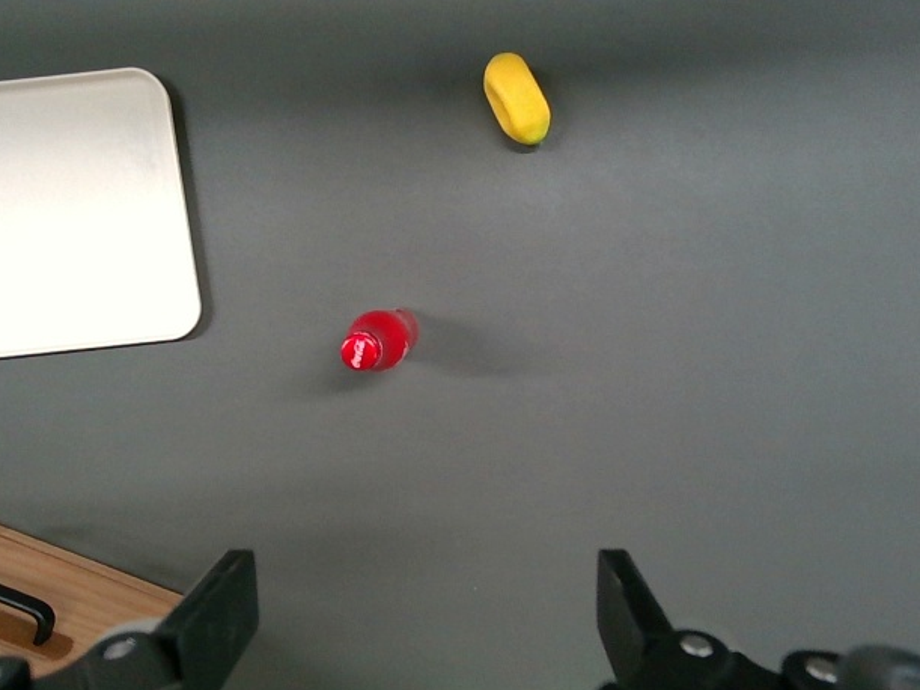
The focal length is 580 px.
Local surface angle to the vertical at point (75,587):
5°
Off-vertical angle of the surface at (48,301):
89°
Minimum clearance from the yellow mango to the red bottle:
19.0 centimeters
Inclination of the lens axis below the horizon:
85°
